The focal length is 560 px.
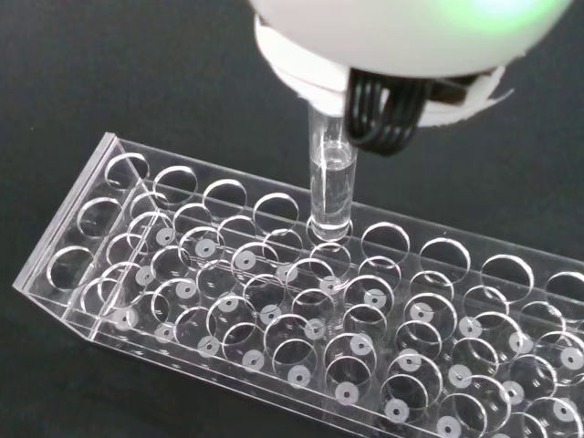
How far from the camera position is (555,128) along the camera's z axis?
33.3 centimetres

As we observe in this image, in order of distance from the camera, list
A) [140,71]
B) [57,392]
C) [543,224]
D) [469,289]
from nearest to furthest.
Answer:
1. [469,289]
2. [57,392]
3. [543,224]
4. [140,71]

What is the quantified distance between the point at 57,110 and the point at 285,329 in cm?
20.8

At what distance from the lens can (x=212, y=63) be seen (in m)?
0.372

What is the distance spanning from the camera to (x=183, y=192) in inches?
10.37

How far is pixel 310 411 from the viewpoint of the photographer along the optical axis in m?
0.263

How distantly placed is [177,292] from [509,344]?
167 millimetres

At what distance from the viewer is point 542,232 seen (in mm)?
301

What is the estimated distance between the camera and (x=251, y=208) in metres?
0.247

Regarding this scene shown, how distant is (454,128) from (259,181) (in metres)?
0.152

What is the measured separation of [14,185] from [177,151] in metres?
0.097

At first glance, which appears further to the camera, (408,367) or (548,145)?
(548,145)

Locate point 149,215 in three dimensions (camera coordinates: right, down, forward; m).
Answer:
(-0.076, -0.002, 0.291)

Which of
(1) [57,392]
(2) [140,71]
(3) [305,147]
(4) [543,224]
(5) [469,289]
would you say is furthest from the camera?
(2) [140,71]

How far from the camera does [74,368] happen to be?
0.918ft

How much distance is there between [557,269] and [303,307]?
0.397ft

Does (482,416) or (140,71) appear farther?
(140,71)

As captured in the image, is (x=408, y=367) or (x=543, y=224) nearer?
(x=408, y=367)

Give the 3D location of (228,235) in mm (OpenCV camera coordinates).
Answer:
(-35, 9, 298)

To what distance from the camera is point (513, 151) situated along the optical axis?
0.327 meters

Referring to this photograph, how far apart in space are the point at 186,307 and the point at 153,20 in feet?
0.713

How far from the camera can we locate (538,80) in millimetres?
350

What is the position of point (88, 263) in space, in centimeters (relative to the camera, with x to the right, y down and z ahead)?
(-9.4, 2.0, 25.5)
